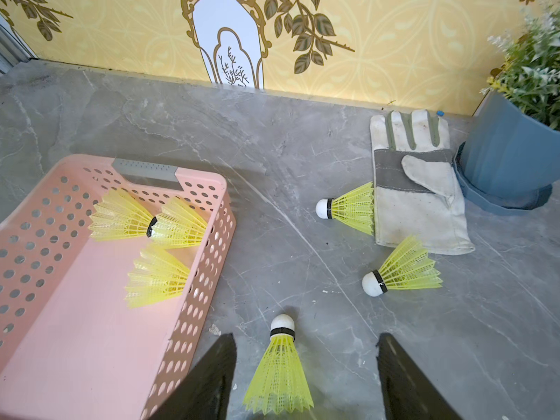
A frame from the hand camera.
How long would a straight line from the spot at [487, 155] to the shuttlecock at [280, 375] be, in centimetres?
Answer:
distance from the spot at [487, 155] to the shuttlecock at [280, 375] is roughly 36 centimetres
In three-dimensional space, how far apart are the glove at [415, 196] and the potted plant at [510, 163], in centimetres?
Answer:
In the real scene, the glove at [415, 196] and the potted plant at [510, 163] are separated by 11 centimetres, point to point.
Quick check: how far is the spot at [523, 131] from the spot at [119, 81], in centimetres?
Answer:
Taking depth into account, the spot at [523, 131] and the spot at [119, 81] are 70 centimetres apart.
